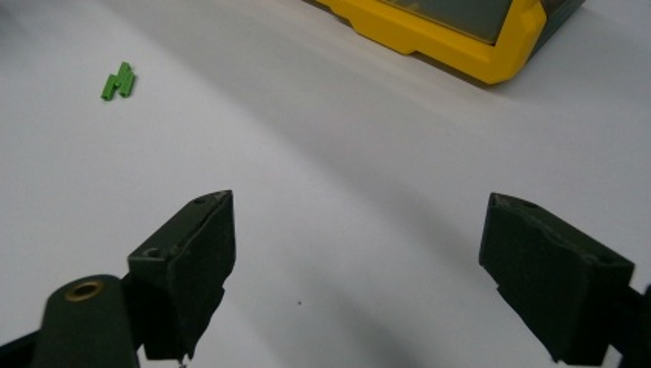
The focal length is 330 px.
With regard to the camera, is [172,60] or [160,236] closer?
[160,236]

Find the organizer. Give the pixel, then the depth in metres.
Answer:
(462, 34), 0.221 metres

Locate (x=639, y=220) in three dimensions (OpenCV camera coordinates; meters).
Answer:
(0.159, 0.018, 0.167)

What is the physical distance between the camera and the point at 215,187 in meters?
0.196

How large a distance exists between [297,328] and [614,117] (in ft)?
0.745

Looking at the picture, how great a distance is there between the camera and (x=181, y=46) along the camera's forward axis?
280 millimetres

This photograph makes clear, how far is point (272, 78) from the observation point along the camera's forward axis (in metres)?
0.245

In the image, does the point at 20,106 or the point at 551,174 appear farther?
the point at 20,106

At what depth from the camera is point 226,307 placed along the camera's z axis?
0.158 meters

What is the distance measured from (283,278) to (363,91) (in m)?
0.138

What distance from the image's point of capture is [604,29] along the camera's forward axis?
0.253 m

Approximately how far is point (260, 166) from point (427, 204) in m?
0.099

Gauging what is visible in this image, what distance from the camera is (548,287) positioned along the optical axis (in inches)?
2.89

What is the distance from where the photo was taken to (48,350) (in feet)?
0.159

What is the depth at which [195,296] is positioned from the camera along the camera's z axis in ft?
0.240

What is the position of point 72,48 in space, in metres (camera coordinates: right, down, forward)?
(-0.225, -0.121, 0.295)

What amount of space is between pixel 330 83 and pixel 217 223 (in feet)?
0.576

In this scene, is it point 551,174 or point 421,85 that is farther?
point 421,85
